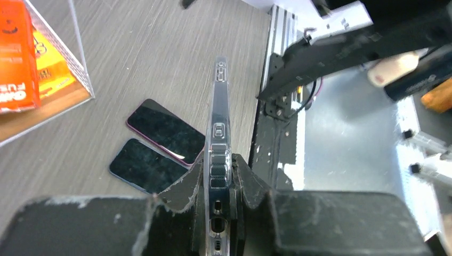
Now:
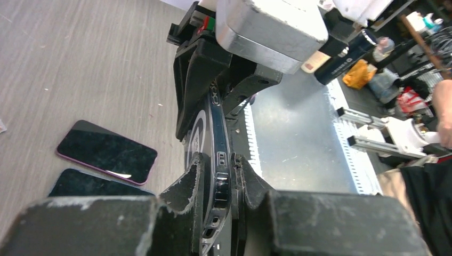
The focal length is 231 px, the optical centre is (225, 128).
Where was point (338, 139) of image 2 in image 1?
[398, 164]
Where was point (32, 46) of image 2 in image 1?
[123, 30]
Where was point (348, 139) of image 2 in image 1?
[411, 166]
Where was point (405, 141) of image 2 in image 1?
out of view
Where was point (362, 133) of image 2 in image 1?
[431, 163]
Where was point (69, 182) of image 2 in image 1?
[132, 149]
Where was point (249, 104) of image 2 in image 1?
[304, 109]
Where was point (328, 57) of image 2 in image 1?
[405, 71]
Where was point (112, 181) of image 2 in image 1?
[165, 157]
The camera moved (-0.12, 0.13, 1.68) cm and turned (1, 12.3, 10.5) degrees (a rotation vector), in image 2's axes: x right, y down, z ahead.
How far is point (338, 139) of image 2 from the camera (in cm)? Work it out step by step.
In image 1: (398, 164)
Lens distortion: small
Corrected for the turn = (398, 164) rotated by (-1, -12.3, -10.5) degrees = (334, 139)
Disparity in x = 334 − 338 = -4 px, too small to triangulate
Estimated depth ≈ 73.6 cm
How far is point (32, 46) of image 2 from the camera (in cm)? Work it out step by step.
In image 1: (123, 30)
Lens distortion: small
Corrected for the turn = (123, 30) rotated by (-1, -12.3, -10.5) degrees = (39, 49)
Disparity in x = 39 − 32 = 7 px, too small to triangulate
Estimated depth ≈ 41.5 cm
